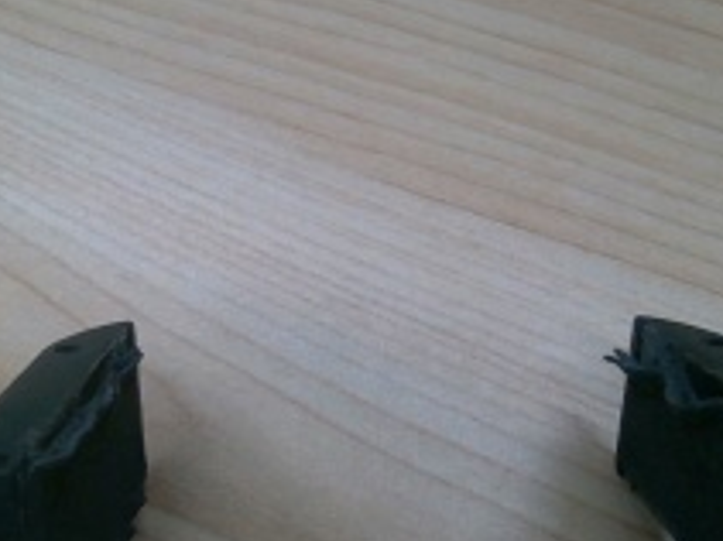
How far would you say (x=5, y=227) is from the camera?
0.408 ft

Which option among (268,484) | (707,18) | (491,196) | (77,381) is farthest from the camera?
(707,18)

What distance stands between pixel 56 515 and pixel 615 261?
9.6 cm

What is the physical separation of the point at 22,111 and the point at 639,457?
0.121 m

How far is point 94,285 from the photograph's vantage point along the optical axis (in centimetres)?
11.9

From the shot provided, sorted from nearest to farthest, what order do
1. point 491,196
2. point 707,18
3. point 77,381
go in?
point 77,381 < point 491,196 < point 707,18

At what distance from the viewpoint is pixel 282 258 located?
0.123m

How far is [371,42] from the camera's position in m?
0.153

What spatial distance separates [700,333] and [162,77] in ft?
0.353

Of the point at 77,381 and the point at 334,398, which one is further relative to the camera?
the point at 334,398

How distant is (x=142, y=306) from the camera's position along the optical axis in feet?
0.384

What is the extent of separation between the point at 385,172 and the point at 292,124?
0.067 feet

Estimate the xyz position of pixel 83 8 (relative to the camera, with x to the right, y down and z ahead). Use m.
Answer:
(-0.058, -0.055, 0.156)

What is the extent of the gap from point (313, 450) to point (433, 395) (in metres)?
0.020

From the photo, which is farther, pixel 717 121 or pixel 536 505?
pixel 717 121

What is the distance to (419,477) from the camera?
0.340ft

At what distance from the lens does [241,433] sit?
0.106 m

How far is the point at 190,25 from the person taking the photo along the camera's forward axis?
0.155 meters

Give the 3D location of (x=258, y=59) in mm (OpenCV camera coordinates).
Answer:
(-21, -42, 149)

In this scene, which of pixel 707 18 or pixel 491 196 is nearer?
pixel 491 196

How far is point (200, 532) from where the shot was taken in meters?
0.098

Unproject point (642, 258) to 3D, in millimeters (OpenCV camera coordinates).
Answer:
(46, -2, 126)
